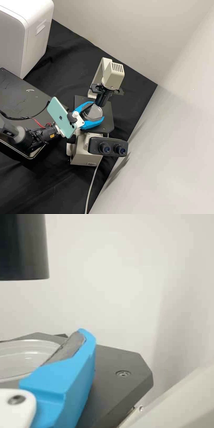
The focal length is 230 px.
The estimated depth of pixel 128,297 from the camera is 37 cm.
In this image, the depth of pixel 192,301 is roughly 30 cm.
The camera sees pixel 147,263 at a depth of 34 cm.
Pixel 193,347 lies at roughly 30 cm from the camera.
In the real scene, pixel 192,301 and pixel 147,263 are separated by 9 cm, point to point.
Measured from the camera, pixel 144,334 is 35 cm away.
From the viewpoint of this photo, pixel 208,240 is 27 cm away.
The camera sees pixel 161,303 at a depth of 33 cm.
